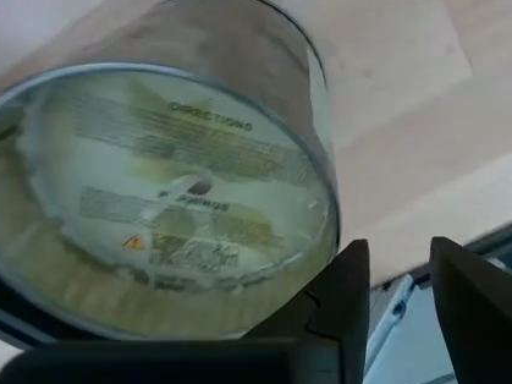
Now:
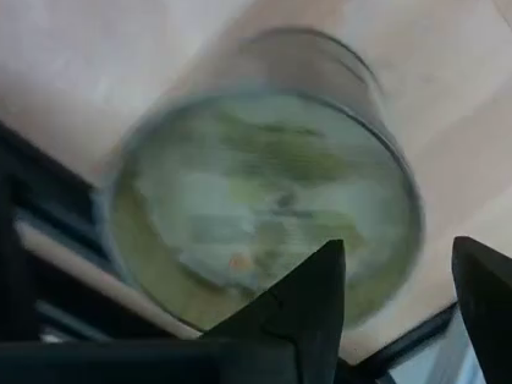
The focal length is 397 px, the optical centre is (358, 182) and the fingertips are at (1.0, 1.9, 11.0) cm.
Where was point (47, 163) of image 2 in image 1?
out of view
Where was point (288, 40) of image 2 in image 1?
[234, 9]
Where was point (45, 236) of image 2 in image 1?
out of view
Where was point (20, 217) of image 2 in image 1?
out of view
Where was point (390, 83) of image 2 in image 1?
[330, 68]
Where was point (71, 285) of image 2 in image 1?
out of view
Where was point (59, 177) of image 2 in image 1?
out of view
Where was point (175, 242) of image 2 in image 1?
[57, 212]
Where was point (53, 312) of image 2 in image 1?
out of view
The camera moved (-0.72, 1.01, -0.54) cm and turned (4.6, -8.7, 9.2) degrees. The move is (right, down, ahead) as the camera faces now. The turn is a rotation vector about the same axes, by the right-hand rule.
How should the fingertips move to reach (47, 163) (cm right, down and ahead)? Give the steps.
Match in image 1: out of view, so can't triangulate
Estimated depth ≈ 17.8 cm
Right of the camera ≈ -14.2 cm
Down from the camera ≈ -0.9 cm
From the fingertips = (right, down, depth) − fingertips = (-14.2, -0.9, 17.8) − (1.0, 1.9, 11.0) = (-15.2, -2.8, 6.8) cm
Would closing now pinch that exact spot? no
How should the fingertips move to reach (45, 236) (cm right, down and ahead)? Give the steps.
Match in image 1: out of view, so can't triangulate
Estimated depth ≈ 18.9 cm
Right of the camera ≈ -15.1 cm
Down from the camera ≈ 2.6 cm
From the fingertips = (right, down, depth) − fingertips = (-15.1, 2.6, 18.9) − (1.0, 1.9, 11.0) = (-16.1, 0.7, 7.9) cm
Would closing now pinch that exact spot? no
